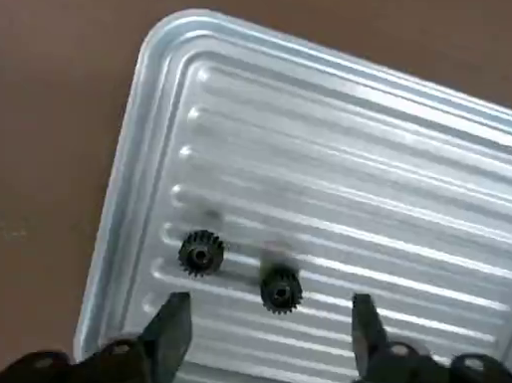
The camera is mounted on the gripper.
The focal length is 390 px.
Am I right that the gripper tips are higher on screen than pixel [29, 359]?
Yes.
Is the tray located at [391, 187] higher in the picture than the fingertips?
Yes.
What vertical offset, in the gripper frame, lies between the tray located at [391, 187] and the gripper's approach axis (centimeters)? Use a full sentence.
Relative to where the jaws point in the wrist view, the tray is 4.2 cm up.
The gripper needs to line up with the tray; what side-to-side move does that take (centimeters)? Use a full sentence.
The left/right gap between the gripper fingers and the tray measures 5.9 cm to the right.
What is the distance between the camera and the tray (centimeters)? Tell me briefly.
Measured from the camera, the tray is 20.2 cm away.
